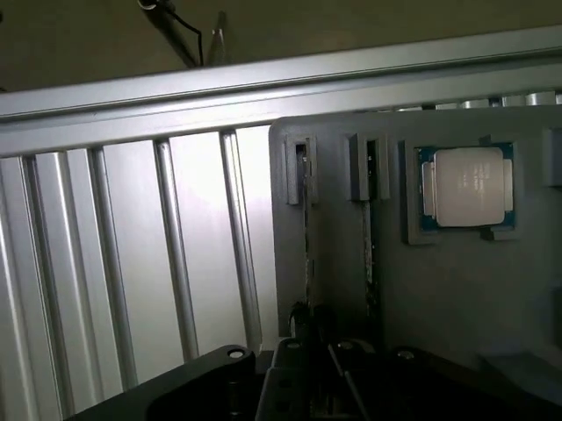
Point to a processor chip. (465, 184)
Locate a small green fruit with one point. I can't see the small green fruit here.
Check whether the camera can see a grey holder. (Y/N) Y
